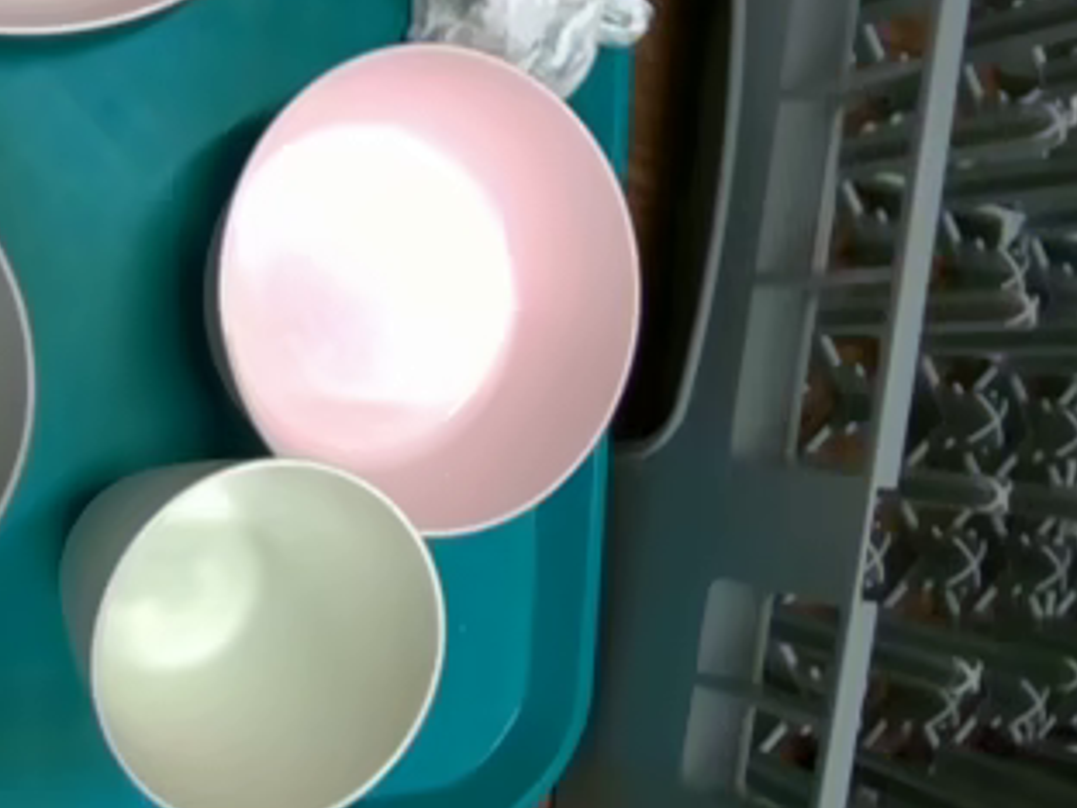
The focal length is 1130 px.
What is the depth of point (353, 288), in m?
0.315
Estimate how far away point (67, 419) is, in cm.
28.4
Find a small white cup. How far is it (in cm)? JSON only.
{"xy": [250, 578], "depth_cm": 30.3}
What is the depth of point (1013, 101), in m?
0.384
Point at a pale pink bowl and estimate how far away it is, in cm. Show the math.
Position in the image: (429, 253)
Edges: (244, 177), (623, 384)
Apparent size = sqrt((623 - 244)^2 + (384 - 177)^2) = 432 px
Physical size: about 11.6 cm
Depth = focal length * physical size / apparent size = 1130 * 11.6 / 432 = 30.3 cm
